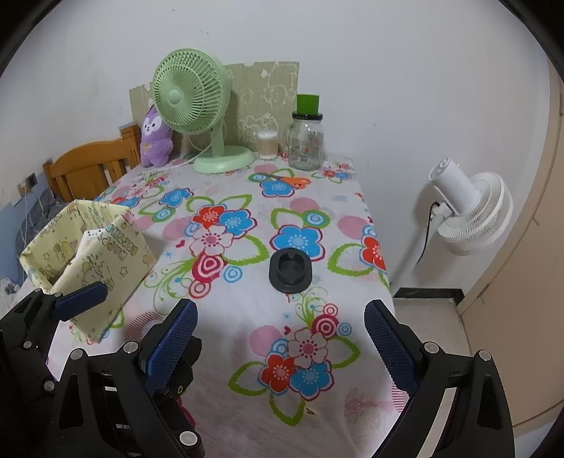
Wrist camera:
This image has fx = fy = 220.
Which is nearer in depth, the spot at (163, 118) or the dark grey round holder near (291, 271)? The dark grey round holder near (291, 271)
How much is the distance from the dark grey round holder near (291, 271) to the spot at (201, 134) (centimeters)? ~59.2 centimeters
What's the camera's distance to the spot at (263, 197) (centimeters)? ~41.6 centimeters
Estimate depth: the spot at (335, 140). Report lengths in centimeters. ~58.8 centimeters
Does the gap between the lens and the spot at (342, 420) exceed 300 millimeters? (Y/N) N
